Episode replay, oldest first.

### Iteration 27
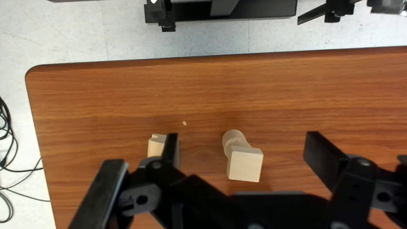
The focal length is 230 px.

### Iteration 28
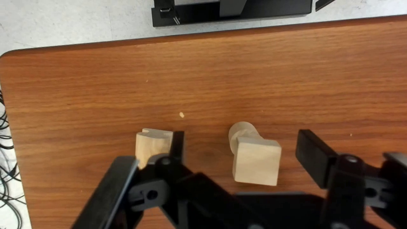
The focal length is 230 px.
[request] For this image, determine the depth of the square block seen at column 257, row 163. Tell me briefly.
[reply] Estimated at 0.176 meters.
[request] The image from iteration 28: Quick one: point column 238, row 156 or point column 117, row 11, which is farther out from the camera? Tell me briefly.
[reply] Point column 117, row 11 is more distant.
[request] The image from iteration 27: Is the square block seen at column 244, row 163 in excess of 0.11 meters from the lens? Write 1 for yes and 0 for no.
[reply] 1
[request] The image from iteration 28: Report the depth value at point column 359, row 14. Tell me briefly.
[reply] It's about 0.872 meters away.
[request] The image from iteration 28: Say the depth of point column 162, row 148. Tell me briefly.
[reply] About 0.217 meters.
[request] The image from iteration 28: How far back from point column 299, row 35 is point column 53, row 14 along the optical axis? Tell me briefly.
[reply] 0.769 meters.
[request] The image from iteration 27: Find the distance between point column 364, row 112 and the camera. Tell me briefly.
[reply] It's 0.288 meters away.
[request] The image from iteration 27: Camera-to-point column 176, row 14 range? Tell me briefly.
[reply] Close to 0.939 meters.
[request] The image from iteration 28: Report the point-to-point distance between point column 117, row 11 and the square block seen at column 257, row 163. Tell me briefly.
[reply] Estimated: 0.997 meters.
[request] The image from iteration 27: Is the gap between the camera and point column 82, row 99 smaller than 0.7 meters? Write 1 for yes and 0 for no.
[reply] 1
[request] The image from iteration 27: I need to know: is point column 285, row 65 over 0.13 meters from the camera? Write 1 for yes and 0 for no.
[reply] 1
